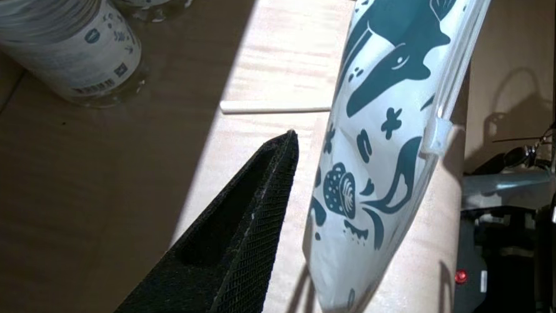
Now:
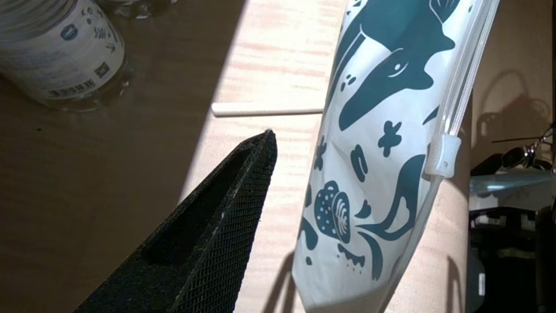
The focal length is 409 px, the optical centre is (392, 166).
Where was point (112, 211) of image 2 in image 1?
[128, 200]
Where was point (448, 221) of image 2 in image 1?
[439, 215]
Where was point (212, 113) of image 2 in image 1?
[221, 110]
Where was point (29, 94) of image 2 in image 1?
[55, 91]
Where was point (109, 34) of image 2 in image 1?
[128, 37]
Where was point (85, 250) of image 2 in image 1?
[104, 234]
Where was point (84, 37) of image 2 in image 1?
[105, 40]
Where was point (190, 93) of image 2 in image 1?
[200, 92]
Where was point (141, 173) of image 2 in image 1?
[155, 165]
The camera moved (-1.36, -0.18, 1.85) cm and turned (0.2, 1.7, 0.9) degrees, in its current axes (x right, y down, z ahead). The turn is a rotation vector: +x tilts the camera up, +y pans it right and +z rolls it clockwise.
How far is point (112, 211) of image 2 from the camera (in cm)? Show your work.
In image 1: (128, 200)
Lens distortion: small
With the camera's turn undone = (128, 200) rotated by (-0.2, -1.7, -0.9) degrees = (111, 206)
Parallax in y = 206 - 211 = -5 px, too small to triangulate
Depth by eye ≈ 26.7 cm
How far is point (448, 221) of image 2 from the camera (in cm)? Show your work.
In image 1: (439, 215)
Lens distortion: small
With the camera's turn undone = (439, 215) rotated by (-0.2, -1.7, -0.9) degrees = (428, 216)
Parallax in x = 428 - 448 = -20 px
Pixels from centre = 428 - 392 = 36 px
Depth = (focal length · move right - pixels from centre · move ahead) / parallax = (409 · (-1.36) - 36 · 1.85) / (-20) = (-556.24 - 66.6) / (-20) = -622.84 / (-20) = 31.1 cm
